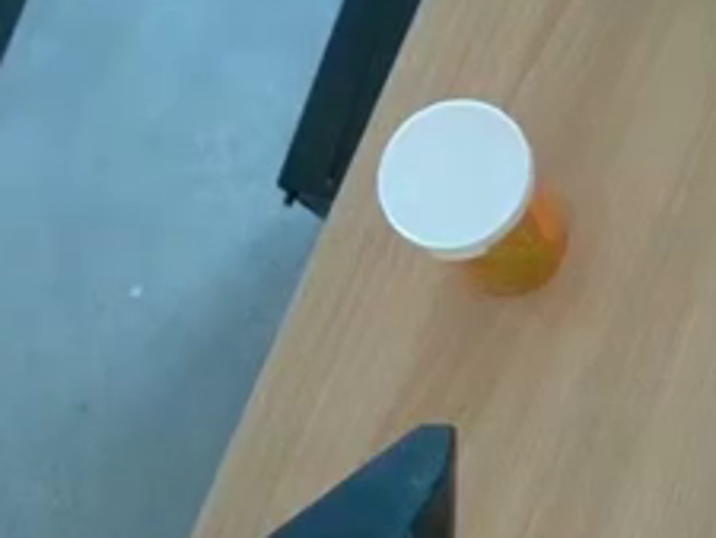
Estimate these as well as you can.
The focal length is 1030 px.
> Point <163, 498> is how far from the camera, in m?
1.377 m
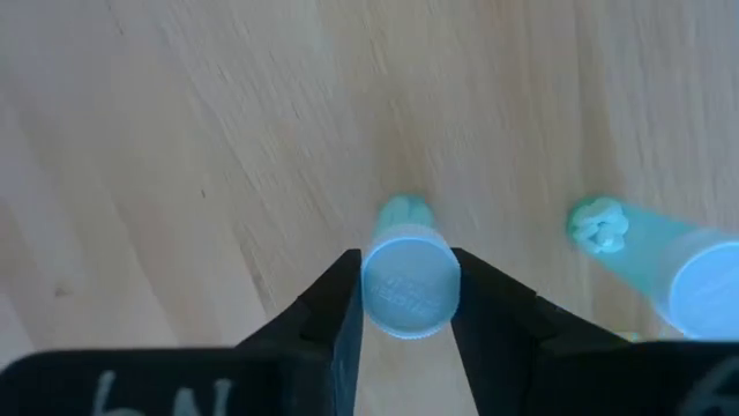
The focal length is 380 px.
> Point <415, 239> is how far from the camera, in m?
0.087 m
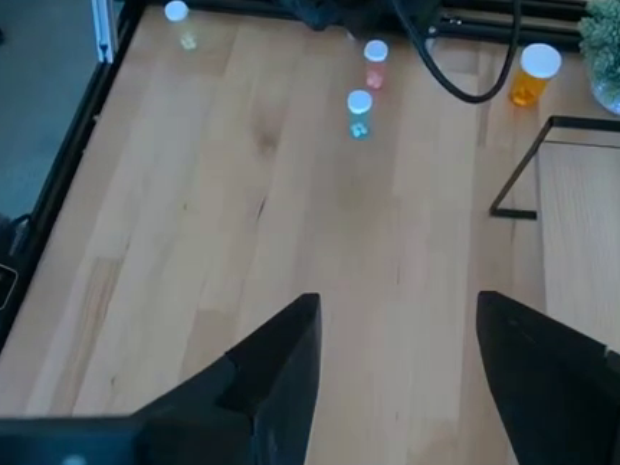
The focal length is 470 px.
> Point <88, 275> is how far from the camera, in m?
0.534 m
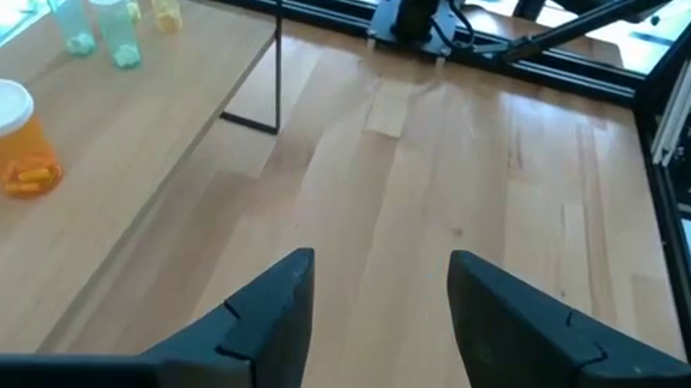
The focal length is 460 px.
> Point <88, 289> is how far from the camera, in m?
0.277 m
